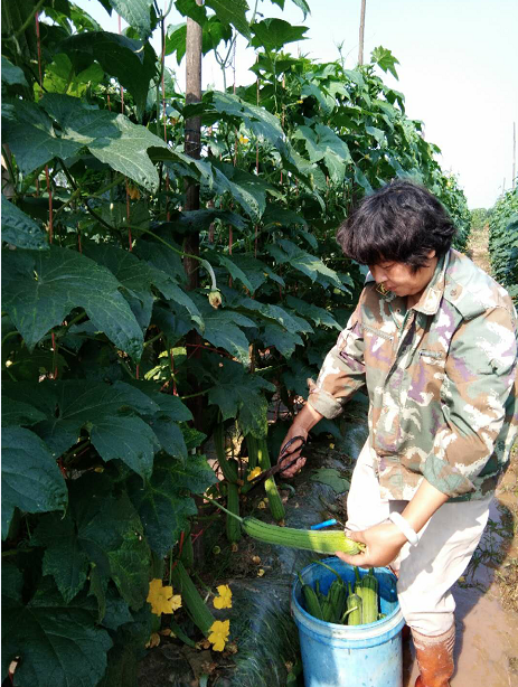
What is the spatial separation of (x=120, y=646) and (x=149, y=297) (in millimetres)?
894

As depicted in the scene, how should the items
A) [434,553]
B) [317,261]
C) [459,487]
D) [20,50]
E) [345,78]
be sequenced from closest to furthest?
[20,50] → [459,487] → [434,553] → [317,261] → [345,78]

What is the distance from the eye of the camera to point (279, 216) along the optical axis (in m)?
2.73

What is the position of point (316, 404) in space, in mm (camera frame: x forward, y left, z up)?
(2547, -237, -253)

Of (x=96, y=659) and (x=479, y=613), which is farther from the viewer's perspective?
(x=479, y=613)

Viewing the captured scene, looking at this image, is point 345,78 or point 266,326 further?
point 345,78

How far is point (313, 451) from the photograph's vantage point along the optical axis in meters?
3.79

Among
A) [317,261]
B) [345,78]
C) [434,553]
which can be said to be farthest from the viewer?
[345,78]

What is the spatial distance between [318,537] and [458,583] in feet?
5.30

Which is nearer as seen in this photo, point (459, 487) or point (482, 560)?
point (459, 487)

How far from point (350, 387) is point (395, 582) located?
2.79ft

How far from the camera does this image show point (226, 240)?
3252 mm

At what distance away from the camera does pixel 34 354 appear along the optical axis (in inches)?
55.6

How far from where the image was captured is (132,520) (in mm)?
1425

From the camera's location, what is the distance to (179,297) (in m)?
1.50

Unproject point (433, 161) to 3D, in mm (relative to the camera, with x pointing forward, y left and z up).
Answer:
(9836, -2802, 2919)

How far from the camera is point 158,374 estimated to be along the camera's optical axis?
6.75 ft

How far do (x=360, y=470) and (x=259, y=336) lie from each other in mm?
724

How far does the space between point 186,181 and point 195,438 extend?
2.86 ft

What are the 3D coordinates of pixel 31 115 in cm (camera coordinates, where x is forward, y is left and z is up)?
(116, 43, 43)

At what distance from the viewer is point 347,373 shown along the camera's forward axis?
2.52 metres

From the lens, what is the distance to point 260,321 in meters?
2.62

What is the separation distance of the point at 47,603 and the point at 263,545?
158 centimetres
